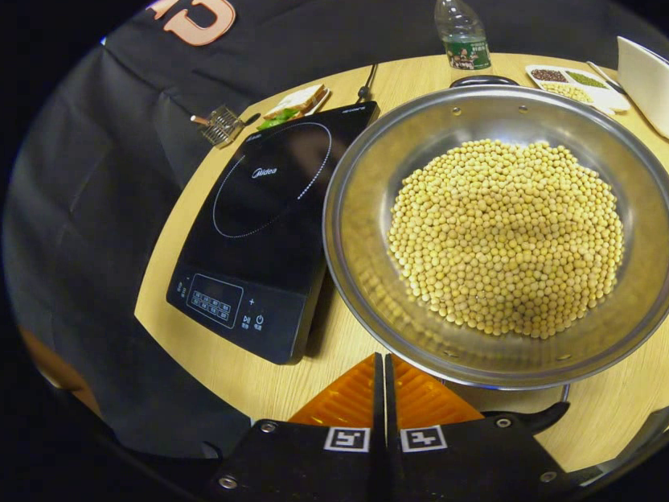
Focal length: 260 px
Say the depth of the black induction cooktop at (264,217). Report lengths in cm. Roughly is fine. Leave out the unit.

26

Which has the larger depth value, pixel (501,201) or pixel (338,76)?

pixel (338,76)

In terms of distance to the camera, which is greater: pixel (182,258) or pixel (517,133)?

pixel (182,258)

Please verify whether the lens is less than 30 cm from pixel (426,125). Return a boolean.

true

